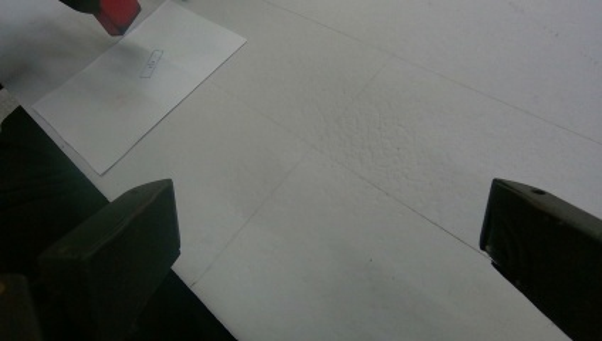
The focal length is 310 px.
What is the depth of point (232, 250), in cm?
17.4
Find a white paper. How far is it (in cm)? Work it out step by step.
Position in the image: (102, 110)
Opposite edges: (66, 141), (200, 17)
Size in pixels = √((200 − 66)² + (141 − 17)²) = 183 px
Physical size ≈ 14.7 cm
Depth = focal length × physical size ÷ size in pixels = 310 × 14.7 ÷ 183 = 24.9 cm
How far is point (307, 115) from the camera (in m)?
0.207
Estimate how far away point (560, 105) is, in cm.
18.3
